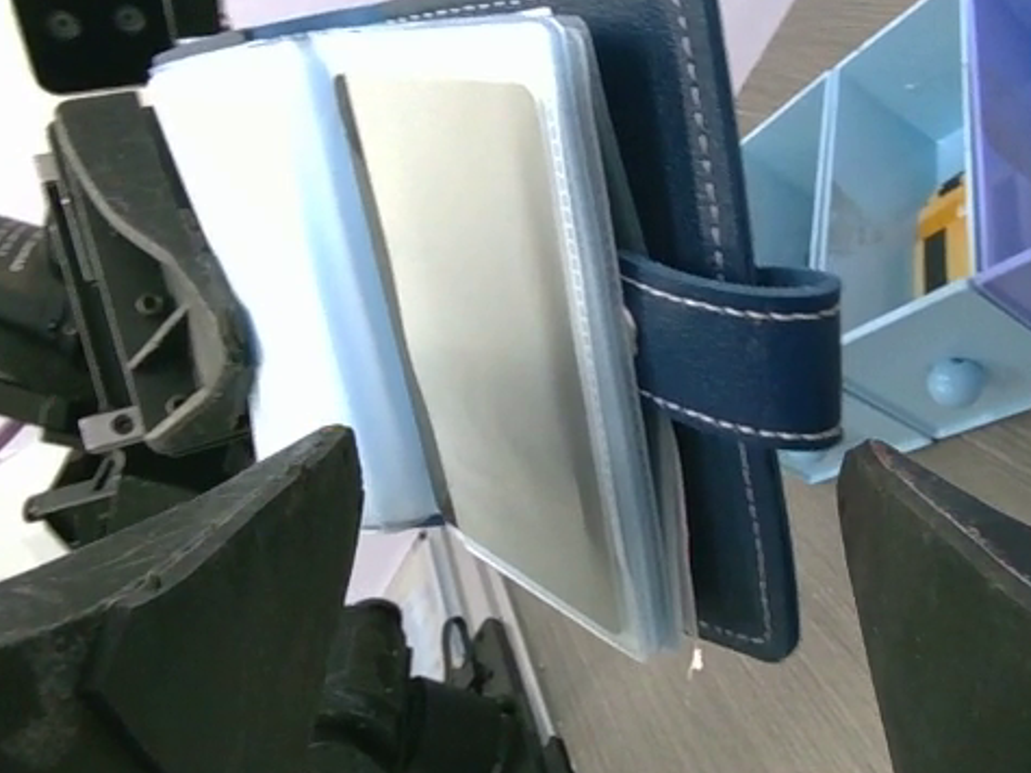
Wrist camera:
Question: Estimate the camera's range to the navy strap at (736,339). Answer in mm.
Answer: 113

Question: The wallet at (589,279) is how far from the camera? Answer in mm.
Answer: 120

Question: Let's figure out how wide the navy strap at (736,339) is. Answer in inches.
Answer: 1

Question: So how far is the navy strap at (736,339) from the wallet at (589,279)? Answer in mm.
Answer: 21

